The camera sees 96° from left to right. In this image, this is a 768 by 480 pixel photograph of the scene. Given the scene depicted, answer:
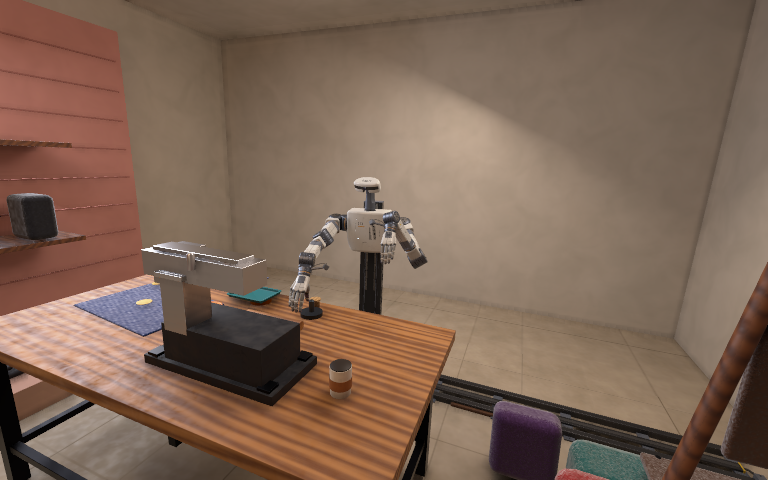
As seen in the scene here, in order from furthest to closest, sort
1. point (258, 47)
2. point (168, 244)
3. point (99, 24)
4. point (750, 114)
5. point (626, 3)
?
1. point (258, 47)
2. point (99, 24)
3. point (626, 3)
4. point (750, 114)
5. point (168, 244)

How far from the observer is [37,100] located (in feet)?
8.94

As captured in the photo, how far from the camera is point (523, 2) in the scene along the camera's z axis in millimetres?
3176

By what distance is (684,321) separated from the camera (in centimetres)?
317.4

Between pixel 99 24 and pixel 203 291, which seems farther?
pixel 99 24

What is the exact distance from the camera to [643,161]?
315.2 cm

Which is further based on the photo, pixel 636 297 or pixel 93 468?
pixel 636 297

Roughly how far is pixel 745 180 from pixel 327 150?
3.83 metres

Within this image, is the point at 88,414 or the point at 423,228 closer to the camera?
the point at 88,414

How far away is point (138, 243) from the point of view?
3.59 m

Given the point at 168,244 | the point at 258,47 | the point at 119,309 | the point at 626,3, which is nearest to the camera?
the point at 168,244

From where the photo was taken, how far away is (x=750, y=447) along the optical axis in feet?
2.78

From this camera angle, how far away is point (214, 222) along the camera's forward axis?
4812 millimetres

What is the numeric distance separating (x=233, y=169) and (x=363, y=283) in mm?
3316

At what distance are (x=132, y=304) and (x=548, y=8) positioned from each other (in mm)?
3966

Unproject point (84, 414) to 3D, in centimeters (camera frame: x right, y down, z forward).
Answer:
(-178.8, 104.2, 208.4)

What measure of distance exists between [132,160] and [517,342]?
4300 mm

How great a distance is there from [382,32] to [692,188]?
3340mm

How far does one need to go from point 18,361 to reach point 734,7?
492.1 cm

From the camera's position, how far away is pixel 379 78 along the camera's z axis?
153.14 inches

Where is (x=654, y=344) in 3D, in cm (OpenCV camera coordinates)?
(248.2, 95.9, 320.3)

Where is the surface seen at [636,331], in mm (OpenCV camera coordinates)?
(2484, 900, 3433)

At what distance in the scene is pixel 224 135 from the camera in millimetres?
4798
